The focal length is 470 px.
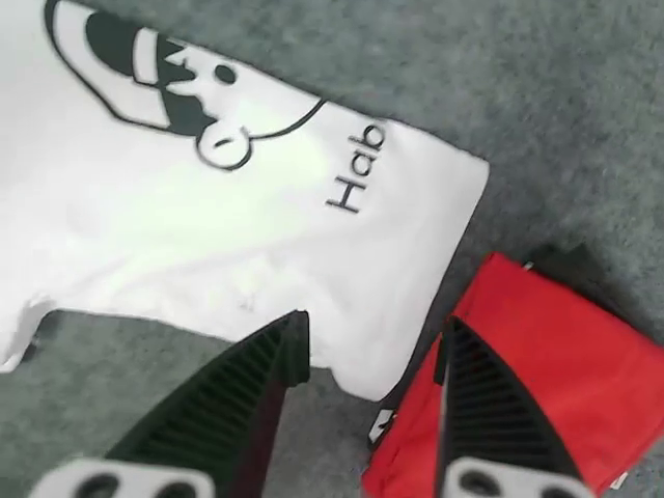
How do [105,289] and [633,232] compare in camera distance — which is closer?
[105,289]

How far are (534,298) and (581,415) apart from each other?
0.208 ft

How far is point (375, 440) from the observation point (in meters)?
0.291

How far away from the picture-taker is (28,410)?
0.252 meters

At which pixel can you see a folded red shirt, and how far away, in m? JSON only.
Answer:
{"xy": [540, 363], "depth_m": 0.247}

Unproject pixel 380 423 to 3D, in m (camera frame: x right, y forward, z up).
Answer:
(0.024, 0.290, -0.108)

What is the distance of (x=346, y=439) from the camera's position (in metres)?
0.292

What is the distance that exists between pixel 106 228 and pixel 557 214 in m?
0.262

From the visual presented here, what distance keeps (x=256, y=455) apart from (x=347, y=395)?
0.201m

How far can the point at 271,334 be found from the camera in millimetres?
121

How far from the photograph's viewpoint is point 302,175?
25.9 cm

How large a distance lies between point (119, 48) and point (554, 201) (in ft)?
0.846

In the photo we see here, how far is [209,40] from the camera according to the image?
23.8 centimetres

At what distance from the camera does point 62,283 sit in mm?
245

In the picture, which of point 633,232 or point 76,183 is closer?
point 76,183

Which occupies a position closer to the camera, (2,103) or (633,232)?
(2,103)

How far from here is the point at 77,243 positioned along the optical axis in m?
0.242

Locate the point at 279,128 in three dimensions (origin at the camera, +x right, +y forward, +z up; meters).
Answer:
(-0.033, 0.252, 0.065)
